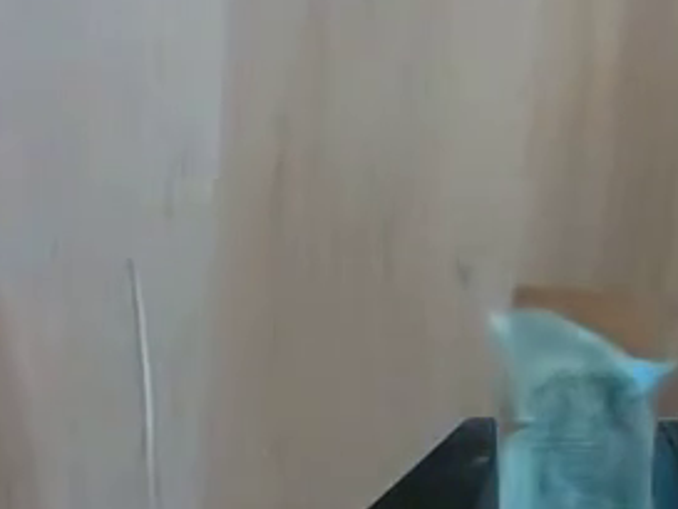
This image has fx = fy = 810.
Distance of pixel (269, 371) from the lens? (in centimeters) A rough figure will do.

About 12 cm from the camera.

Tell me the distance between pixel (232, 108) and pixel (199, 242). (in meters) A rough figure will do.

Looks like 0.02 m.

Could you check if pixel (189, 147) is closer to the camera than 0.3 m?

yep

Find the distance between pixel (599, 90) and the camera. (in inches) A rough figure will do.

I'd say 5 in.

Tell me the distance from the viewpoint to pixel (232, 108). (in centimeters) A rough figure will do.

The depth is 12 cm.

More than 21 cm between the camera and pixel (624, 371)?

nope

